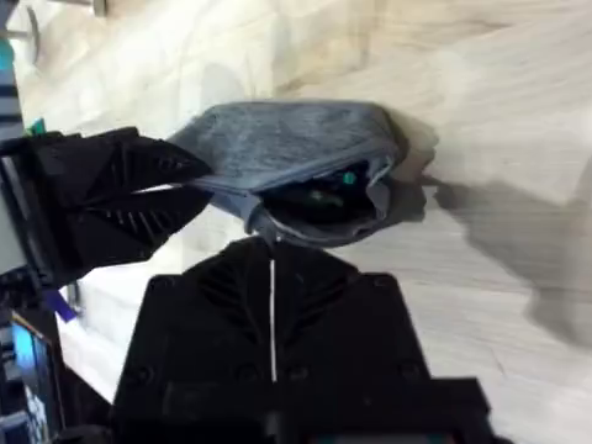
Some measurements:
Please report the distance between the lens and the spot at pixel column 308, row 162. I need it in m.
About 0.242 m.
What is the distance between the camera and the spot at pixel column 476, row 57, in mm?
About 238 mm.
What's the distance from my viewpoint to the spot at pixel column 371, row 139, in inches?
About 9.5 in.
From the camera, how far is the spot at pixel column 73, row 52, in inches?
About 26.4 in.
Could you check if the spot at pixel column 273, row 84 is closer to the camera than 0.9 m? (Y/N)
Y.
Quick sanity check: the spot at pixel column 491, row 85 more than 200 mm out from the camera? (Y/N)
Y.
